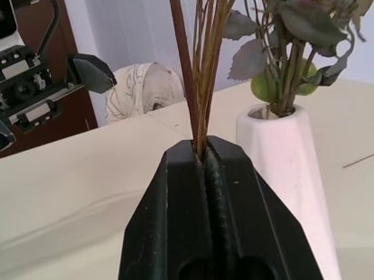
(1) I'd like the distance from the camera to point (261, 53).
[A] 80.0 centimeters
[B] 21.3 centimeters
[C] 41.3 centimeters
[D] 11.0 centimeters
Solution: B
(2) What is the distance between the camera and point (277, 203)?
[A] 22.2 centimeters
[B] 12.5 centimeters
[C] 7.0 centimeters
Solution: C
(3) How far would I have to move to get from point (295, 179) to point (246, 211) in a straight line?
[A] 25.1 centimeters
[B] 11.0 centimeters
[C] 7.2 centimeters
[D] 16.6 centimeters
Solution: D
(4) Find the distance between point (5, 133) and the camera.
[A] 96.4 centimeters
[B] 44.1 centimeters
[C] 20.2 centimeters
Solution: C
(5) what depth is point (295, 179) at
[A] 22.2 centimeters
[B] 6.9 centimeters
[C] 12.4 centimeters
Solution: A
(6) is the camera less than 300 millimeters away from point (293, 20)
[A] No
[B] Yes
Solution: B
